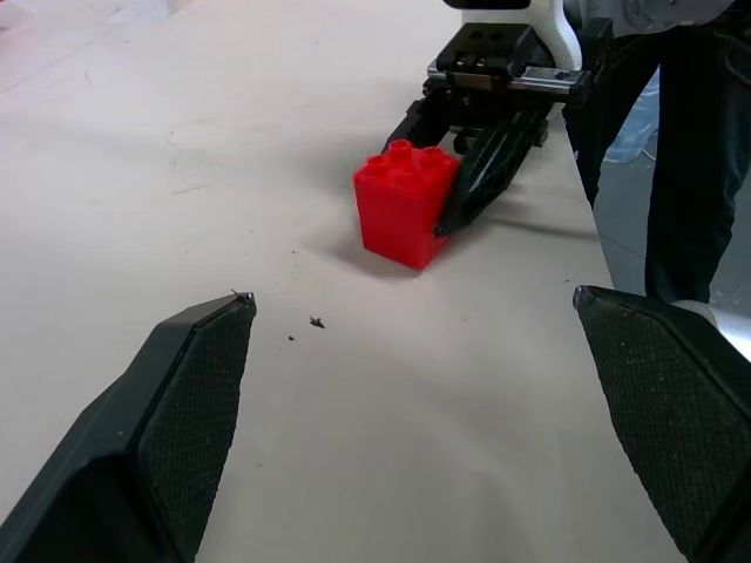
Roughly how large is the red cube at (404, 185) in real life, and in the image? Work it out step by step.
True size ≈ 4.8 cm
Edge pixels: (394, 259), (410, 143)
Size in the image = √((410 − 394)² + (259 − 143)²) = 117 px
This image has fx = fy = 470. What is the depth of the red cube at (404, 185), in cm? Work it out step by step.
Distance = focal length × true size / size in the image = 470 × 4.8 / 117 = 19.3 cm
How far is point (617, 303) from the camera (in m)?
0.09
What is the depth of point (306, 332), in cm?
18.3
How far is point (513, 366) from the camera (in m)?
0.17
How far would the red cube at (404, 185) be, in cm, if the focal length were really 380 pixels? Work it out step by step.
Distance = focal length × true size / size in the image = 380 × 4.8 / 117 = 15.6 cm
